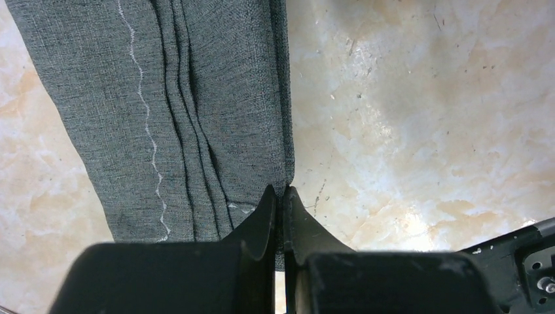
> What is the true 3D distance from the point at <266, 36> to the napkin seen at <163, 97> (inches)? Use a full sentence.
A string stretched from the point at <266, 36> to the napkin seen at <163, 97> would measure 3.3 in.
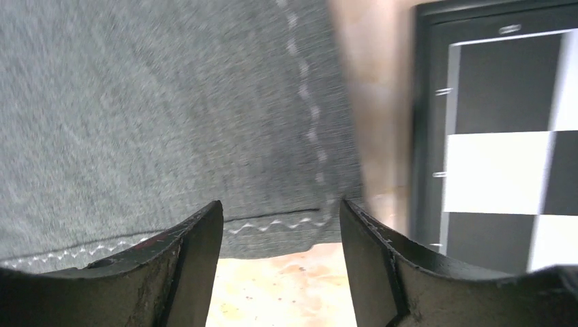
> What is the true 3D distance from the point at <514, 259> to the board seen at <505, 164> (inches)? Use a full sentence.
A string stretched from the point at <514, 259> to the board seen at <505, 164> would measure 1.8 in.
